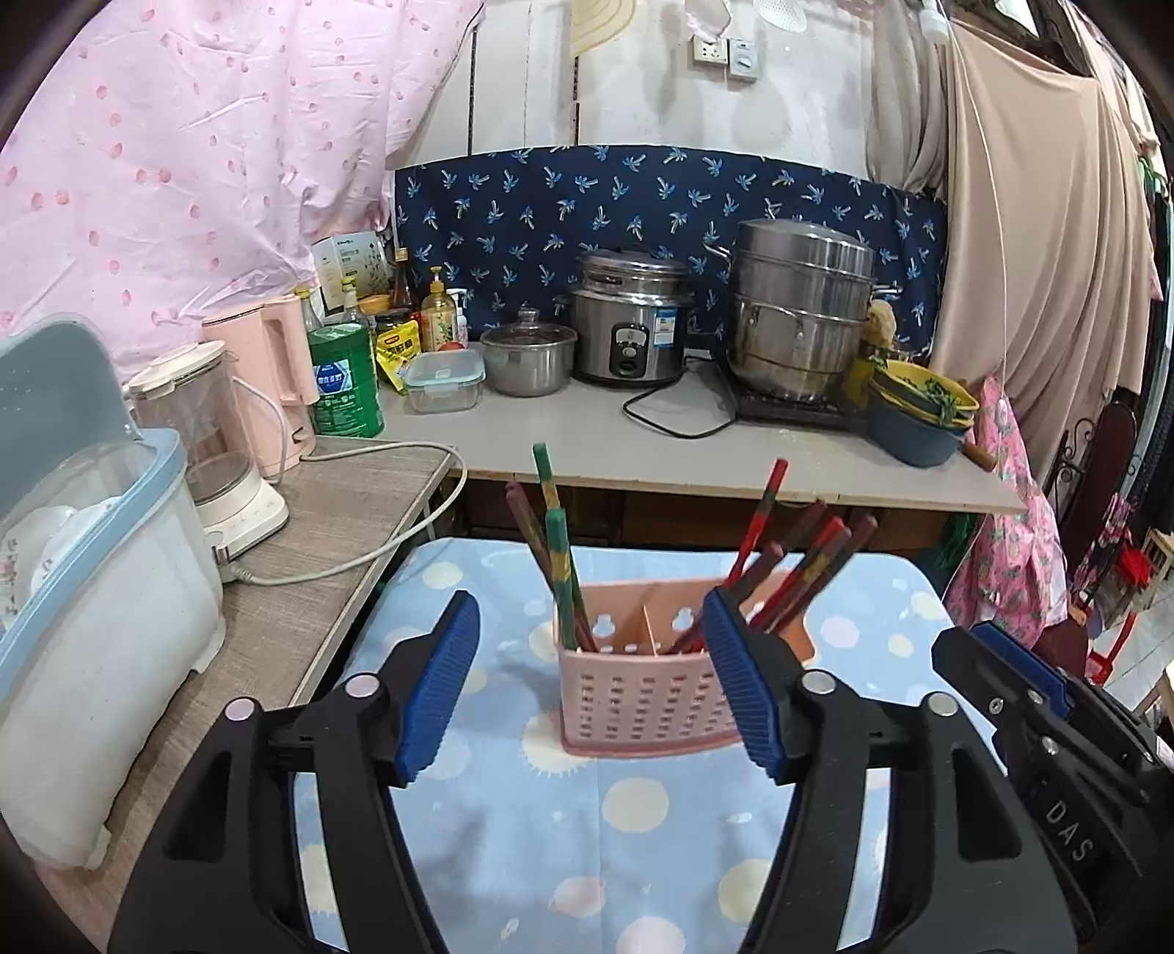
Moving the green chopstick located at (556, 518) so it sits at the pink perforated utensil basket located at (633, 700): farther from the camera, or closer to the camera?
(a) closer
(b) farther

b

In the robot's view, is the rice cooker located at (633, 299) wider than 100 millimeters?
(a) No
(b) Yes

b

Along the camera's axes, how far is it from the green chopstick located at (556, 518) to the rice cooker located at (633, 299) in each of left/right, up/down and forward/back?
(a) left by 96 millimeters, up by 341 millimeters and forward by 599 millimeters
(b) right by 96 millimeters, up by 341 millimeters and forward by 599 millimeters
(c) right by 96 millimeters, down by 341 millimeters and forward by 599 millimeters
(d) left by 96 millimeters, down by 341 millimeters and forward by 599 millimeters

b

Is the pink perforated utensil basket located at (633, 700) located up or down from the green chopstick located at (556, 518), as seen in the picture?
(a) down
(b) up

a

